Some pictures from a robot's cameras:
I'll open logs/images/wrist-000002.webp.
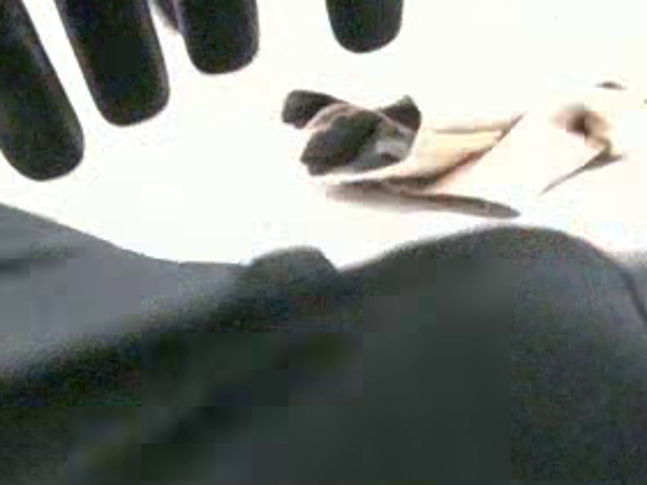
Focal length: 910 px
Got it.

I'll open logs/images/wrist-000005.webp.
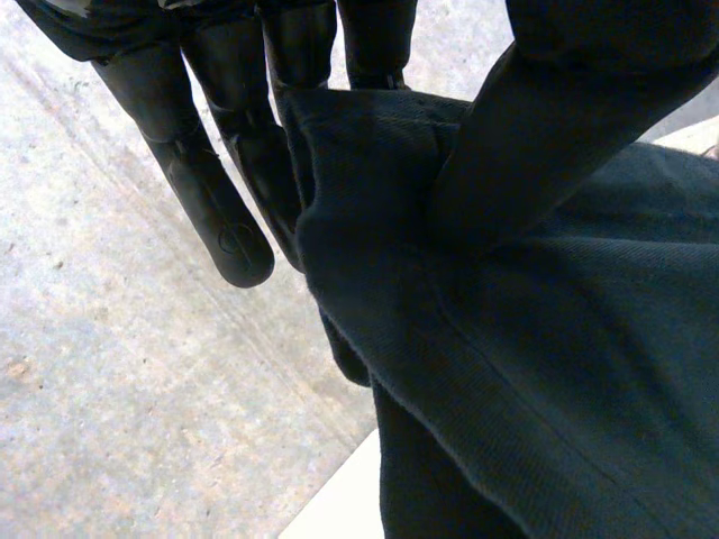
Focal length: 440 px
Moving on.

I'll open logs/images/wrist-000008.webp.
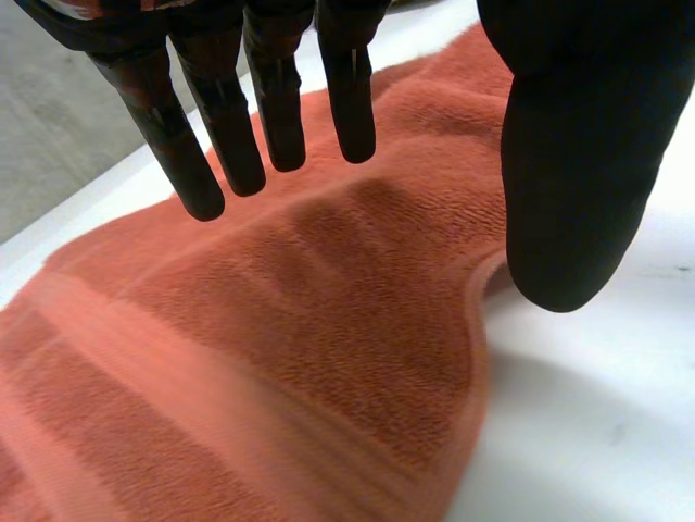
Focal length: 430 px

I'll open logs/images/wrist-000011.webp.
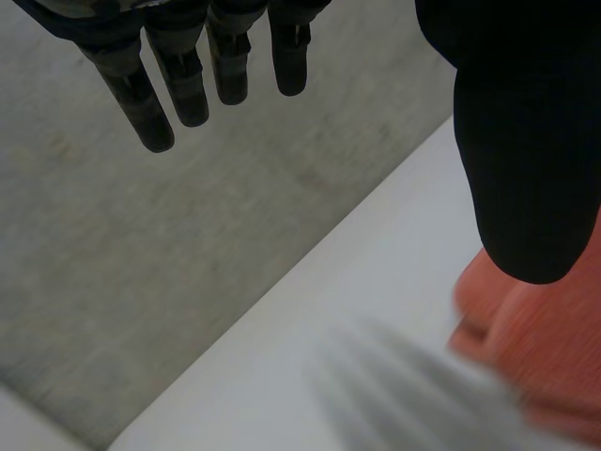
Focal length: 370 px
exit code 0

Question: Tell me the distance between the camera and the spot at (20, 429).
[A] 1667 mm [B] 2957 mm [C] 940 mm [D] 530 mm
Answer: D

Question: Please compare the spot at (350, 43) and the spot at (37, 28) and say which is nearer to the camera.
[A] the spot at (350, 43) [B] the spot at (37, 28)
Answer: B

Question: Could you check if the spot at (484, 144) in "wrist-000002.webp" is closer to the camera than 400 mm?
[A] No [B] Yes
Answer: A

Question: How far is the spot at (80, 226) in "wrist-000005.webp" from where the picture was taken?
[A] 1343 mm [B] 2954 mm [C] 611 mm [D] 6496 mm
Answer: C

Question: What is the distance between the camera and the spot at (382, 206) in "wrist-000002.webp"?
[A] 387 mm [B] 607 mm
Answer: B

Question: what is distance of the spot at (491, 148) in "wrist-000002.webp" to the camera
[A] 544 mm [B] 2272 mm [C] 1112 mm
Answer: A

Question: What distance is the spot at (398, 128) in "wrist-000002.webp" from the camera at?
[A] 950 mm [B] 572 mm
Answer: B

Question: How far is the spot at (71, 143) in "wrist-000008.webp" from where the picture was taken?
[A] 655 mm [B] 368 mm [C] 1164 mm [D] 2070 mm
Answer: A

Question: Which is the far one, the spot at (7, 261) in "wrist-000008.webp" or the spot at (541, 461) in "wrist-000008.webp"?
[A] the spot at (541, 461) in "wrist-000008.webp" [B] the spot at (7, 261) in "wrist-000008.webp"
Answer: B

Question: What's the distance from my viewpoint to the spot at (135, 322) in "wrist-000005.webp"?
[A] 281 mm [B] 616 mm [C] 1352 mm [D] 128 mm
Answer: B

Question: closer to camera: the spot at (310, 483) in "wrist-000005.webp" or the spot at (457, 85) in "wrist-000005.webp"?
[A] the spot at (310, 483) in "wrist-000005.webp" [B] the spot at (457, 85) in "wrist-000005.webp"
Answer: A

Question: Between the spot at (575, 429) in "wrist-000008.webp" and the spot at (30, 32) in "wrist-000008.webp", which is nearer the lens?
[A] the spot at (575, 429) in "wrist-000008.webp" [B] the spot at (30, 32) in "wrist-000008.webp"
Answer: A

